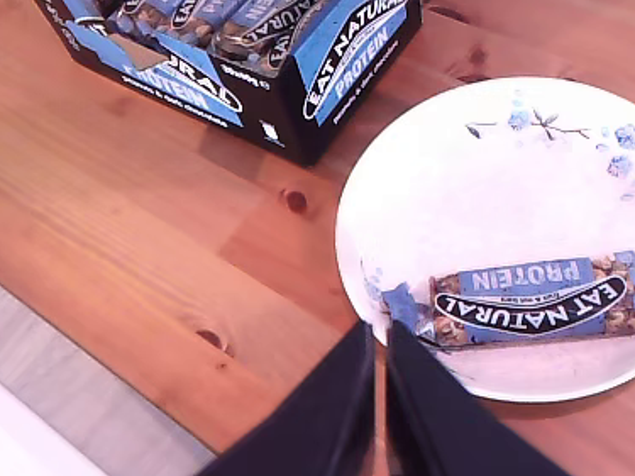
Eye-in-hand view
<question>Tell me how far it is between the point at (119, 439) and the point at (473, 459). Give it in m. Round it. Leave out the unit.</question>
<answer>0.37</answer>
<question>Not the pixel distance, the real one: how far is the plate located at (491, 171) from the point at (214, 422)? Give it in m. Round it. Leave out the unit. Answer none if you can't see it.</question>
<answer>0.21</answer>
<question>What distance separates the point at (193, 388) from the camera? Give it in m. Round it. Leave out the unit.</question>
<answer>0.43</answer>
